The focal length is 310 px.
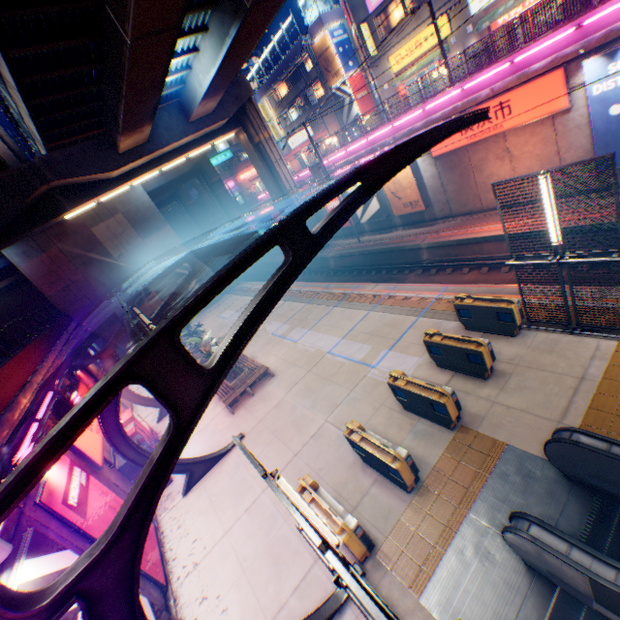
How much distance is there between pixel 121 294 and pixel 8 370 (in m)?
6.27

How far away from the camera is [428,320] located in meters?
13.0

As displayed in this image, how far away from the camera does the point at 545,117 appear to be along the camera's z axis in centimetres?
1403

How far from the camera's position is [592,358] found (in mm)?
8203

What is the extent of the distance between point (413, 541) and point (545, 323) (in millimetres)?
7568

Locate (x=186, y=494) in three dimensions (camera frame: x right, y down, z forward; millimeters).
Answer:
(-4638, 6930, 11641)

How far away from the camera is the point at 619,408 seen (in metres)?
6.97

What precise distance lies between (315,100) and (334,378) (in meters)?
32.2

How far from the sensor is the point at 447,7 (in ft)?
73.8

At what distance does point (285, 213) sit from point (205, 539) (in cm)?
2554

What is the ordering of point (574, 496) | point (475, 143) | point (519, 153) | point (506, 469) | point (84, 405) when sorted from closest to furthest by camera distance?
1. point (84, 405)
2. point (574, 496)
3. point (506, 469)
4. point (519, 153)
5. point (475, 143)

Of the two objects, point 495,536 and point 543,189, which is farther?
point 543,189

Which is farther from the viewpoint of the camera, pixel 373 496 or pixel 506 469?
pixel 373 496

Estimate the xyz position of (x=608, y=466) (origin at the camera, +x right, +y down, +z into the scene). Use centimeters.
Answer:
(526, 276, 546)

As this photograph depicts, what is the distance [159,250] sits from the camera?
31109mm

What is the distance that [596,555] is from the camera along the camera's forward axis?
4.50m

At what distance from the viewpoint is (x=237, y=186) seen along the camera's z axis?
190ft

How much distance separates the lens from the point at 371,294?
17.5 metres

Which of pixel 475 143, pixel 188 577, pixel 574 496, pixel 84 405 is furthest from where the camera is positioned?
pixel 475 143

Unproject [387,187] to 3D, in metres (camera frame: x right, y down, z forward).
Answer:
(5.46, -8.57, 21.69)

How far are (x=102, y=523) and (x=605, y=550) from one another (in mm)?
11101

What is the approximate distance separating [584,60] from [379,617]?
716 inches

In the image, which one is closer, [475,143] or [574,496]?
[574,496]
